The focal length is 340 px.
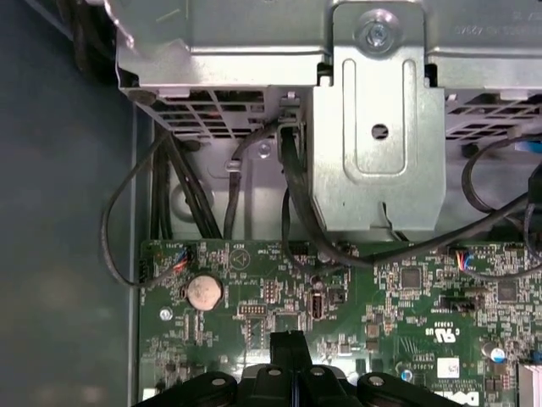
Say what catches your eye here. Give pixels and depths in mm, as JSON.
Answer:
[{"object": "metal drive cage", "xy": [377, 127], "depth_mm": 122}]

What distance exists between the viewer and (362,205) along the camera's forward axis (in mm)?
121

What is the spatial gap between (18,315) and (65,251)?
0.031 m

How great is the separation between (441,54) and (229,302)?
163 mm

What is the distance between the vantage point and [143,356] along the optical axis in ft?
0.658

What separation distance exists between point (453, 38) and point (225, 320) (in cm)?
17.8

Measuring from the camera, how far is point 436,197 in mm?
120

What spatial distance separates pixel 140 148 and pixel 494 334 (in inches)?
9.41

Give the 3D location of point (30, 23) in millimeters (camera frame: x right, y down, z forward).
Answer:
(-83, -64, 116)

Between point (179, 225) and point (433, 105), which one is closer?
point (433, 105)

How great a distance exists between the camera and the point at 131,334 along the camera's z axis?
19.5 cm

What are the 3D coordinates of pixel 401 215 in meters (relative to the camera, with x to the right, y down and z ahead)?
(0.048, 0.003, 0.120)

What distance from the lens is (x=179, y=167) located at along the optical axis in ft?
0.688

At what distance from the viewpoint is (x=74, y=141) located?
141 mm

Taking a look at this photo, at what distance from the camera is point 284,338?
141 millimetres

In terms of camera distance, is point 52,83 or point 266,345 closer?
point 52,83

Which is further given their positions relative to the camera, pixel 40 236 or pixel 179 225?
pixel 179 225

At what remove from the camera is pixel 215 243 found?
7.98 inches
